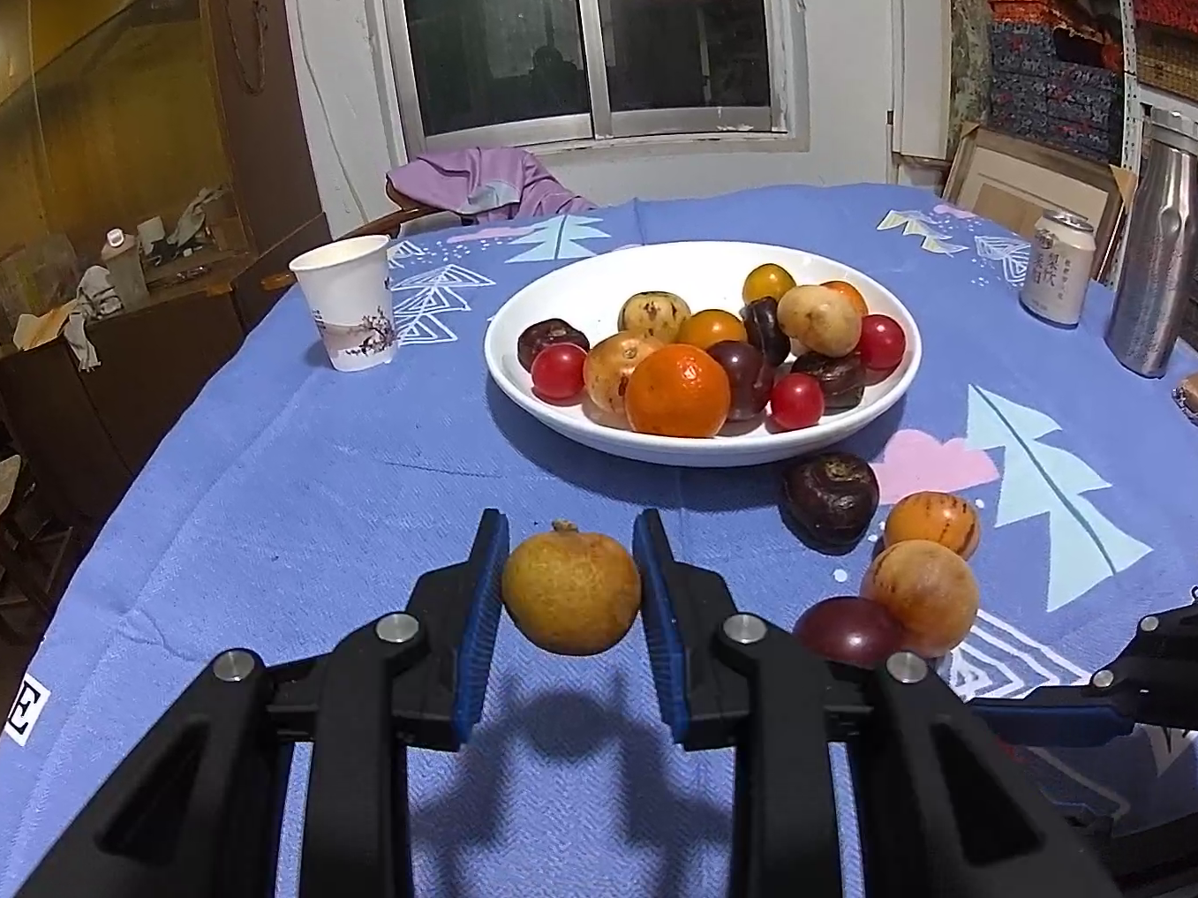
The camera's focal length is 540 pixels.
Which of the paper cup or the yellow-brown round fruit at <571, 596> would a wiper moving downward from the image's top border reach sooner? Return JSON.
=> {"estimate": "the paper cup"}
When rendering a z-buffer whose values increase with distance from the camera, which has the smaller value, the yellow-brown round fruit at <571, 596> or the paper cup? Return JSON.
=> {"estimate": "the yellow-brown round fruit"}
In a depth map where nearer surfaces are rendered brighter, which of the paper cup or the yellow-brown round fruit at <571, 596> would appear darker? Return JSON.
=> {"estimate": "the paper cup"}
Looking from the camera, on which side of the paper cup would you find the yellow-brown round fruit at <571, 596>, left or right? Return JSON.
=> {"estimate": "right"}
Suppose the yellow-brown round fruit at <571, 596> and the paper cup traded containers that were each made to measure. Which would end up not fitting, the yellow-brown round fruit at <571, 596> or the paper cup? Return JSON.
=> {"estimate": "the paper cup"}
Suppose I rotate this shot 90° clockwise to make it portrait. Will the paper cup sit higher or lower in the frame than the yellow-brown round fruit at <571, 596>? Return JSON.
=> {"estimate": "higher"}
